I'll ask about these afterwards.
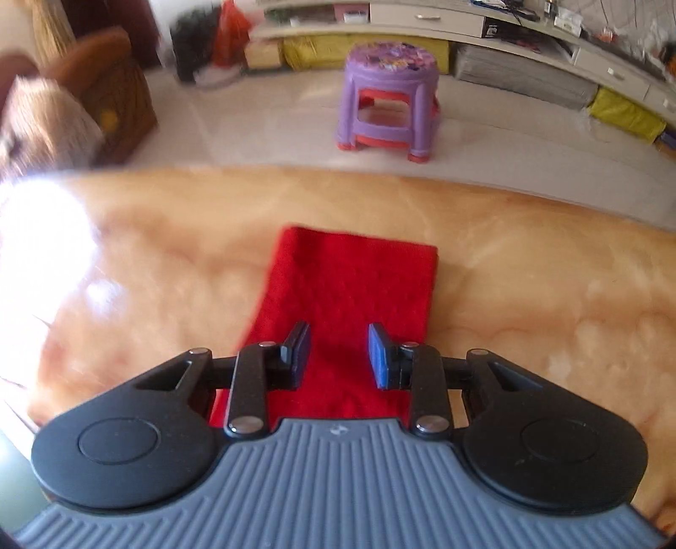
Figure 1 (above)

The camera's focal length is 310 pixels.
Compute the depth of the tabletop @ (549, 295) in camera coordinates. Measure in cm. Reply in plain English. I'd estimate 18.1 centimeters.
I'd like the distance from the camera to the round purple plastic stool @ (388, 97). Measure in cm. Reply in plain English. 78.2 centimeters or so.
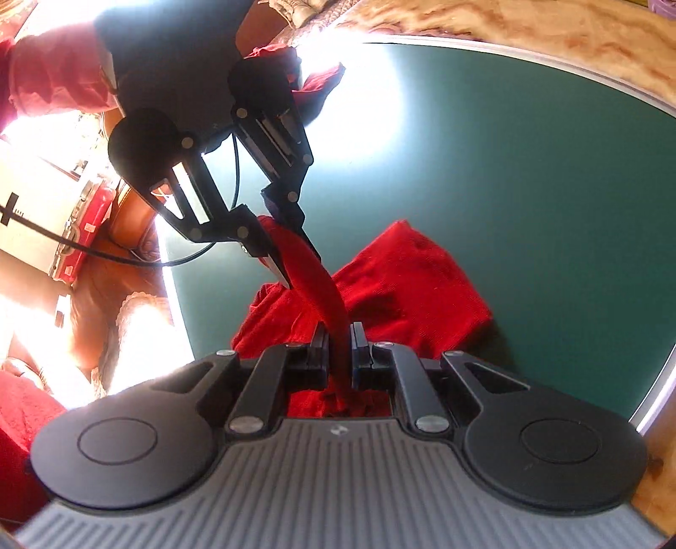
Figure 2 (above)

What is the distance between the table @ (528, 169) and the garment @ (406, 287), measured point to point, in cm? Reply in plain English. Approximately 14.8 centimeters.
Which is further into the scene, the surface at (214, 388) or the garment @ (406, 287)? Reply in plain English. Farther: the garment @ (406, 287)
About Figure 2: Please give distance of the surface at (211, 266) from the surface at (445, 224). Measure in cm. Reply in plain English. 35.5 centimeters
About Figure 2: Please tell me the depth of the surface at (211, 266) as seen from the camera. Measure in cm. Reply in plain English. It's 45.7 centimeters away.
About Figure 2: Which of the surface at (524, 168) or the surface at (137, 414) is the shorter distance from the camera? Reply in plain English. The surface at (137, 414), by the look of it.
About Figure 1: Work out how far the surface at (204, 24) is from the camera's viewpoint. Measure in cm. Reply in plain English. About 116.7 centimeters from the camera.
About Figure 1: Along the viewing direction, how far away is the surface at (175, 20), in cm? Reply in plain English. 115.7 centimeters, roughly.
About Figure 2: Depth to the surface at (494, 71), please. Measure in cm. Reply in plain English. The surface at (494, 71) sits about 28.1 centimeters away.
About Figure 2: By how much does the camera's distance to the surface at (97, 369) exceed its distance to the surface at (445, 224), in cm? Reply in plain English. by 67.8 centimeters
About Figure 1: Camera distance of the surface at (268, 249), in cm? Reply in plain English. Roughly 21.4 centimeters.
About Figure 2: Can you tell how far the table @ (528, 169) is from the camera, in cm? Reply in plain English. The table @ (528, 169) sits about 22.3 centimeters away.
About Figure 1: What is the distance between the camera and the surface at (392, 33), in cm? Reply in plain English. Estimated at 104.6 centimeters.
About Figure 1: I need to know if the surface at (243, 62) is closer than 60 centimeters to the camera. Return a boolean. false
